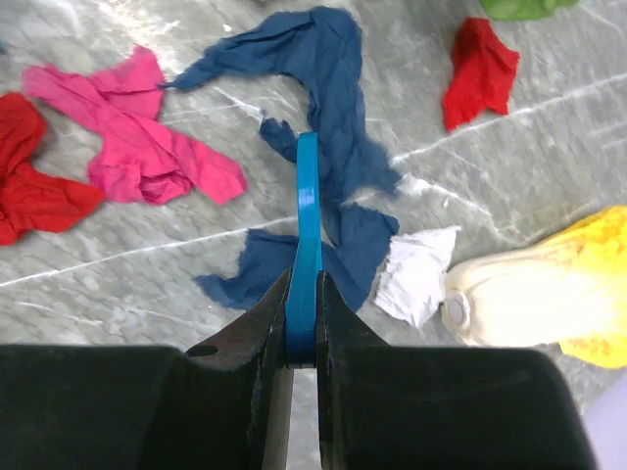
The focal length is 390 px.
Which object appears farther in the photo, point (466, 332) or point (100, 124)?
point (466, 332)

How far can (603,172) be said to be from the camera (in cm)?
38.1

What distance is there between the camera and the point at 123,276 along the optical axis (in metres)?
0.239

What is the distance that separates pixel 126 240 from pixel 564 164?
37.7 centimetres

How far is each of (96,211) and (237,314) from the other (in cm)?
11.2

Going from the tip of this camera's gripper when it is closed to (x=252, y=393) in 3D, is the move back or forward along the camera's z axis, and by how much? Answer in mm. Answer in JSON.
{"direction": "back", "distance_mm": 97}

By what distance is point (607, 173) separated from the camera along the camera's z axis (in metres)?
0.384

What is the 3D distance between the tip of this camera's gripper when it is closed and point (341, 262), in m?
0.140

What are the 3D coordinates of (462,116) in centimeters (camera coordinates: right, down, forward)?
(11.1, -9.1, 30.0)

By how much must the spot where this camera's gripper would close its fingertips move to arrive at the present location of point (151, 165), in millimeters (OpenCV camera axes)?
(-93, -57, 73)

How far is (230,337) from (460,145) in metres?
0.281

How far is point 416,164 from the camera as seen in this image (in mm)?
300

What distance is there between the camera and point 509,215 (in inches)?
13.64

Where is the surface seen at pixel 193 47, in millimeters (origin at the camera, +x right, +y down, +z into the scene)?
(-76, -110, 228)

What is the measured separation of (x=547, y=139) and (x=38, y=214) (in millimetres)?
392

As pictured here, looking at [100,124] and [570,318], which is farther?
[570,318]

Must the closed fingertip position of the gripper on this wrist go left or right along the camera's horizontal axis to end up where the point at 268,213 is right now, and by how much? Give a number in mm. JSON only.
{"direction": "left", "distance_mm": 30}

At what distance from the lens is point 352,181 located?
276 mm

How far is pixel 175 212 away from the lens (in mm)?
243

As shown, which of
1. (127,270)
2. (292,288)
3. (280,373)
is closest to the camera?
(280,373)

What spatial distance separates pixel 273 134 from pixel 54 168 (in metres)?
0.127

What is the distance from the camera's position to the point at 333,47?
0.819 feet

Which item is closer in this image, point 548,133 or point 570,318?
point 570,318

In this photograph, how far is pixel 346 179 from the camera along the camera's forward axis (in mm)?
273

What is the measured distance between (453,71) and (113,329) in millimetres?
303

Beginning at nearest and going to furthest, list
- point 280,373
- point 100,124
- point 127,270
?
point 280,373, point 100,124, point 127,270

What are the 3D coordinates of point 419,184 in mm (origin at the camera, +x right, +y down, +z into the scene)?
(78, -38, 305)
